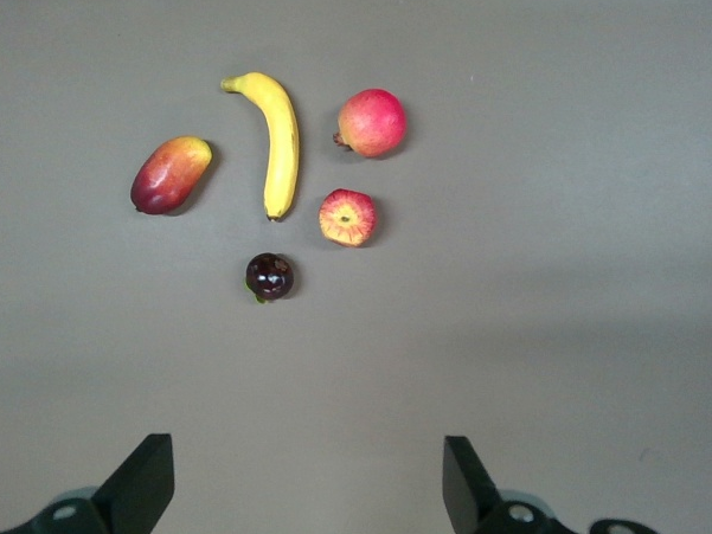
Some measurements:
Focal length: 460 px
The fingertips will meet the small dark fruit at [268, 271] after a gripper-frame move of three inches left, two inches up and sixteen inches forward.
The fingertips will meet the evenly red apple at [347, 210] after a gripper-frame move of one inch right, five inches up and fifteen inches forward.
